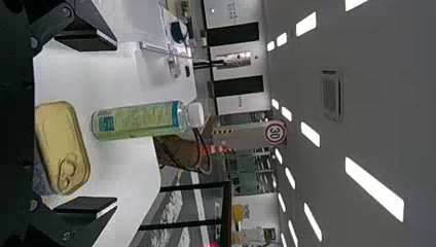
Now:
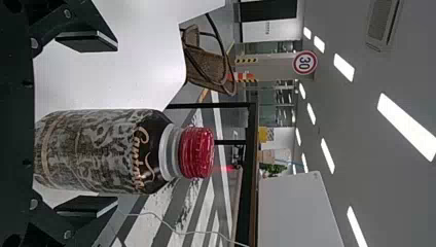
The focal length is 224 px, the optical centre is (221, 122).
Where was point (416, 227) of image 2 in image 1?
out of view
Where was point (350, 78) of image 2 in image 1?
[317, 144]
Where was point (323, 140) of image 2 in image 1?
[306, 205]
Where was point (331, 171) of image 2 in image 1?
[319, 239]
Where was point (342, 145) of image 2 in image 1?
[324, 209]
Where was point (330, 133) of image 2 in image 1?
[311, 197]
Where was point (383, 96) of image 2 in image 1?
[347, 159]
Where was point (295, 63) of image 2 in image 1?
[266, 133]
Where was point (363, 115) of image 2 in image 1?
[336, 178]
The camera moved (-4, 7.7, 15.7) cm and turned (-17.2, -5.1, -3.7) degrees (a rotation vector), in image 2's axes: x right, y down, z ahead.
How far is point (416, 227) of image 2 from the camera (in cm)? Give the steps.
Same point in image 1: out of view, so can't triangulate
Estimated depth ≈ 257.9 cm
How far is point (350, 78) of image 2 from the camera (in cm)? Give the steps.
Same point in image 1: (317, 144)
Lens distortion: small
Corrected for the turn = (317, 144) rotated by (17.2, 5.1, 3.7) degrees = (344, 83)
Parallax in x = 344 − 350 = -6 px, too small to triangulate
Estimated depth ≈ 441.8 cm
